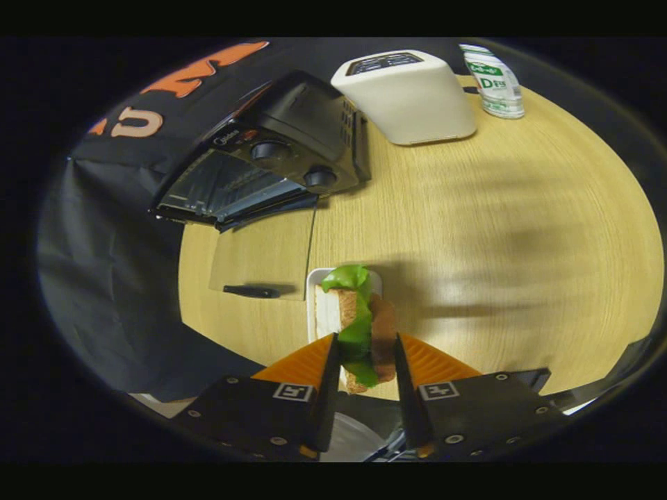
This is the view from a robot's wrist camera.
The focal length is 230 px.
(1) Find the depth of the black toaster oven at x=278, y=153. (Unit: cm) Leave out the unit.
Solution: 18.2
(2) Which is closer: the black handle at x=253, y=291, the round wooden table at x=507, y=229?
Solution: round wooden table
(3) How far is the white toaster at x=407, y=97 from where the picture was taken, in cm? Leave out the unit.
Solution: 16.6
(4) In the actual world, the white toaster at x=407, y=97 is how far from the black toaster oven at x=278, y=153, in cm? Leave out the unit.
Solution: 13.9
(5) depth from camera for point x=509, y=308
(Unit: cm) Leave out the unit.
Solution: 17.2
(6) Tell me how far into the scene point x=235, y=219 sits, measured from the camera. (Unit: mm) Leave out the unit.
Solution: 440
